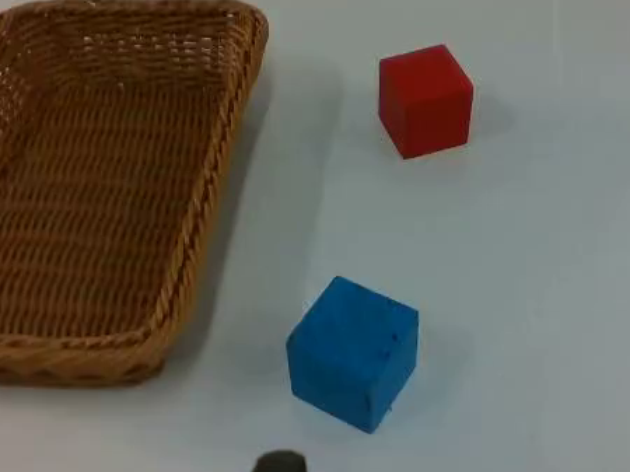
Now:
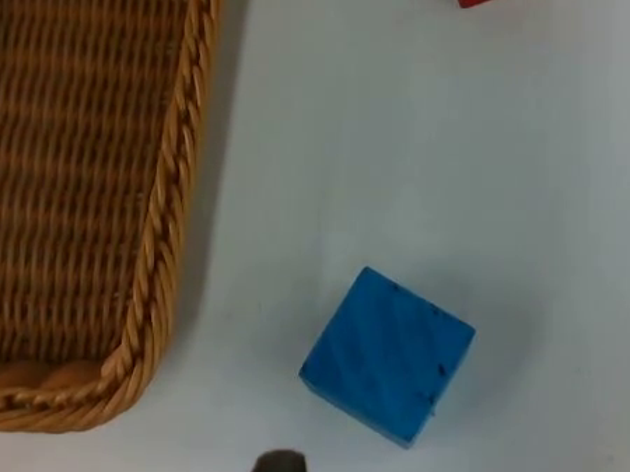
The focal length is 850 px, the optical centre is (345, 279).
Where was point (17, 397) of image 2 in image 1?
[71, 343]
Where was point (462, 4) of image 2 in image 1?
[403, 157]
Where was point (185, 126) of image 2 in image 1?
[210, 186]
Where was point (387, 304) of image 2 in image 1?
[353, 297]
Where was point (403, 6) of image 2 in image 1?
[362, 159]
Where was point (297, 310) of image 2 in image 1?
[282, 339]
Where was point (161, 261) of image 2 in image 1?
[188, 260]
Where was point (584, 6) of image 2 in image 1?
[489, 160]
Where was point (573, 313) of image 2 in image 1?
[495, 339]
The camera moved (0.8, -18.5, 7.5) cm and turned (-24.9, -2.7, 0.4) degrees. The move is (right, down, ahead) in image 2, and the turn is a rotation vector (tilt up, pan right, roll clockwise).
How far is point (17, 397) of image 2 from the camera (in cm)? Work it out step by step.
In image 1: (71, 343)
Lens distortion: small
With the camera's turn undone = (71, 343) rotated by (24.9, 2.7, -0.4) degrees = (98, -37)
Disparity in y = -37 − 397 = -434 px
Pixels from centre = -37 − 279 = -316 px
Depth = (focal length × move down − pixels from centre × move ahead) ÷ disparity = (850 × (-18.5) − (-316) × 7.5) ÷ (-434) = (-15725 − (-2370)) ÷ (-434) = -13355 ÷ (-434) = 30.8 cm
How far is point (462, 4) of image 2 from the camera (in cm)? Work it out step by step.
In image 1: (403, 157)
Lens distortion: small
With the camera's turn undone = (403, 157) rotated by (24.9, 2.7, -0.4) degrees = (456, -277)
Disparity in y = -277 − 4 = -281 px
Pixels from centre = -277 − 279 = -556 px
Depth = (focal length × move down − pixels from centre × move ahead) ÷ disparity = (850 × (-18.5) − (-556) × 7.5) ÷ (-281) = (-15725 − (-4170)) ÷ (-281) = -11555 ÷ (-281) = 41.1 cm
